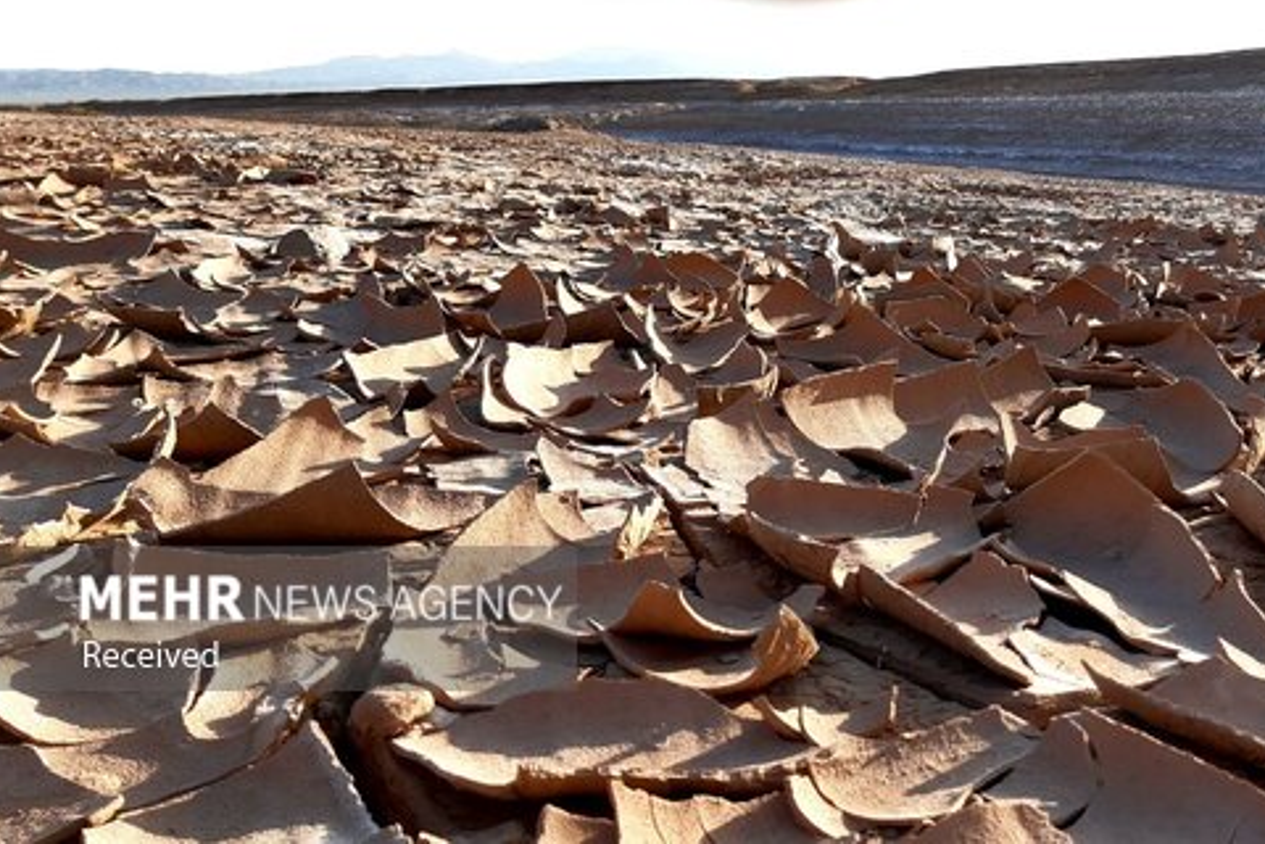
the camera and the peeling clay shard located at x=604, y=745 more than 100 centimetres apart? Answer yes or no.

No.

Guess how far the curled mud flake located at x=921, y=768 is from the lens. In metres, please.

0.677 metres.

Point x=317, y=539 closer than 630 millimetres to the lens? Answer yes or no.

No.

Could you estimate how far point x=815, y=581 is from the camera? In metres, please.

0.810 metres.

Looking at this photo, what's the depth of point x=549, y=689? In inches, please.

27.5 inches.

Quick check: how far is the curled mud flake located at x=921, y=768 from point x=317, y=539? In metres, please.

0.280 metres.

